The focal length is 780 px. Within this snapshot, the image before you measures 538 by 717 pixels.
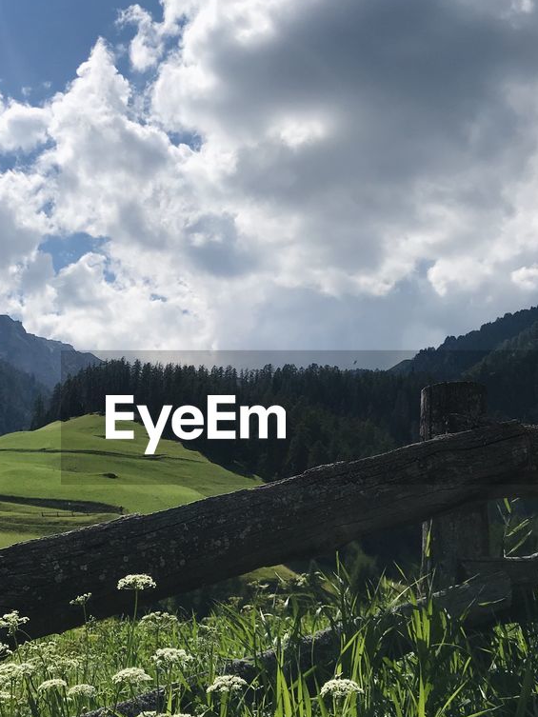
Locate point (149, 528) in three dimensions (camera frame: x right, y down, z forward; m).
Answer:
(-0.61, 0.87, 3.90)

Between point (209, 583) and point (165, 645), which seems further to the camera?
point (165, 645)

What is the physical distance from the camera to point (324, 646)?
3.83 meters

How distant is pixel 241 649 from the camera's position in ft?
14.6

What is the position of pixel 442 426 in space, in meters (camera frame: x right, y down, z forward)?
(1.10, 0.45, 5.13)

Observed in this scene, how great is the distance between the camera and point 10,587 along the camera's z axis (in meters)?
3.48

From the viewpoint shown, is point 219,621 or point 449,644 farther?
point 219,621

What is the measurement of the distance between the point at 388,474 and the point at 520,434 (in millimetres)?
1004

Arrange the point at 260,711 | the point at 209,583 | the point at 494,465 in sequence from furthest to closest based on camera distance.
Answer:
1. the point at 494,465
2. the point at 209,583
3. the point at 260,711

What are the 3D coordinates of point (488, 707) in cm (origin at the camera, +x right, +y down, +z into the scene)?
(89, 143, 318)

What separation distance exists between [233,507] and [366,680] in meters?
1.24

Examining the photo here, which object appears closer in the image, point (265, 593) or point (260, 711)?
point (260, 711)

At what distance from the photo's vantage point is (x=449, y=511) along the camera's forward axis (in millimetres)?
4779

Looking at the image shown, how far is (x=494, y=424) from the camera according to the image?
16.4 ft

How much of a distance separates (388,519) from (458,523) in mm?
672

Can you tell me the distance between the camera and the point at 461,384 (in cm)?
517

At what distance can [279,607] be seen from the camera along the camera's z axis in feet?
15.8

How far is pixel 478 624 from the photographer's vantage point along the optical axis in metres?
4.33

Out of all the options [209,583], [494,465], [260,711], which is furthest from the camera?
[494,465]

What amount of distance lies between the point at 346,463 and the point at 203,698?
1.52 metres

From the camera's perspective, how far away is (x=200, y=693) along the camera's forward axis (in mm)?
3530

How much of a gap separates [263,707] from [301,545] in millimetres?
1114

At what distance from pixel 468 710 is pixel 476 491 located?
5.54 feet
